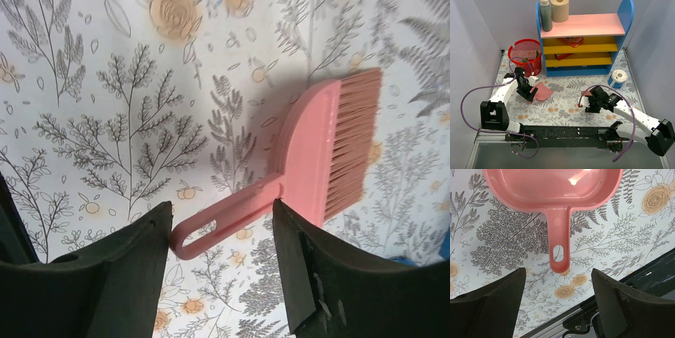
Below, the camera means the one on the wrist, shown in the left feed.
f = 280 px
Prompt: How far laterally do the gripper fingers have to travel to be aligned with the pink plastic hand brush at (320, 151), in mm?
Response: right: 72 mm

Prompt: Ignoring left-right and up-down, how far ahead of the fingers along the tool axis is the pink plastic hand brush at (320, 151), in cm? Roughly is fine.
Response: 6 cm

